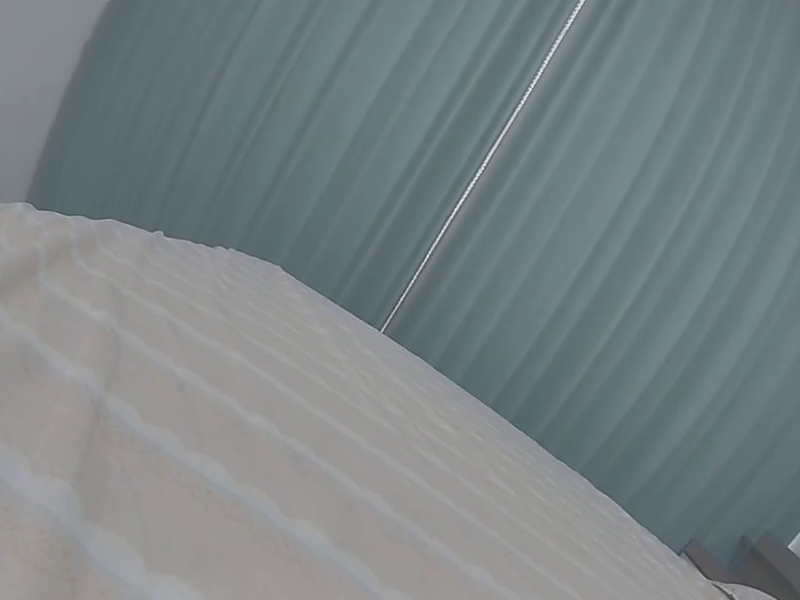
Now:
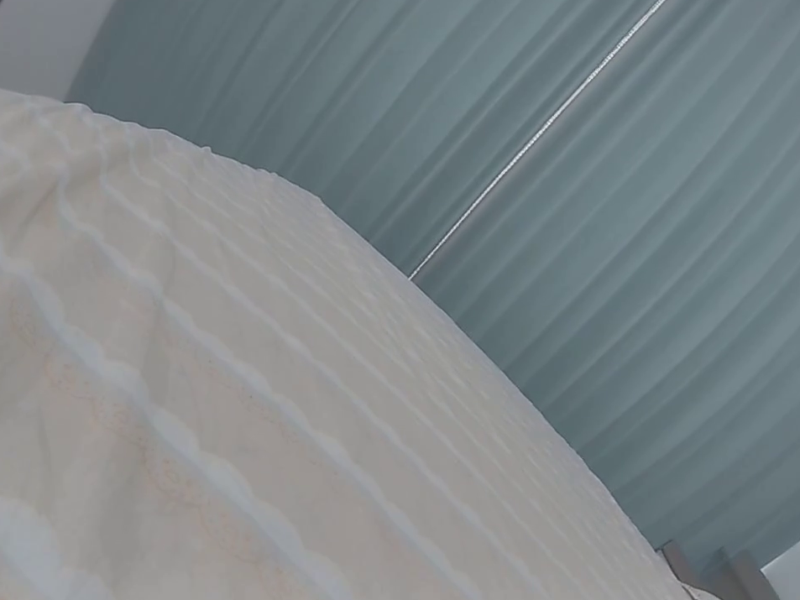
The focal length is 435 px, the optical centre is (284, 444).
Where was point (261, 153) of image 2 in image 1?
[220, 228]
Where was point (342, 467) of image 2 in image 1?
[325, 557]
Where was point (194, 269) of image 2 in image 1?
[141, 356]
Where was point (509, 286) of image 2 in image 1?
[483, 318]
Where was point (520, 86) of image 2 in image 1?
[458, 121]
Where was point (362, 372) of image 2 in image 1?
[340, 438]
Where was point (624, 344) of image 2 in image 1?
[608, 352]
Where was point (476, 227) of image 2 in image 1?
[440, 266]
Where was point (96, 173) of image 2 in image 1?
[35, 269]
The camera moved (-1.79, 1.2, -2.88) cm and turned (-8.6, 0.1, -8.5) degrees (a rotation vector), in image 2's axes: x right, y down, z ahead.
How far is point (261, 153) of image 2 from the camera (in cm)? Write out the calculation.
Same point in image 1: (220, 228)
Lens distortion: too large to triangulate
Depth by eye ~ 134.7 cm
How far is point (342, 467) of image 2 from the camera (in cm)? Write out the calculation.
Same point in image 1: (325, 557)
Lens distortion: small
Corrected for the turn = (325, 557) rotated by (8.6, -0.1, 8.5) degrees = (311, 494)
Disparity in x = 311 - 342 = -31 px
Pixels from centre = 311 - 284 = 27 px
Depth = (focal length * move right - pixels from centre * move ahead) / disparity = (435 * (-1.79) - 27 * (-2.88)) / (-31) = (-778.65 - (-77.76)) / (-31) = -700.89 / (-31) = 22.6 cm
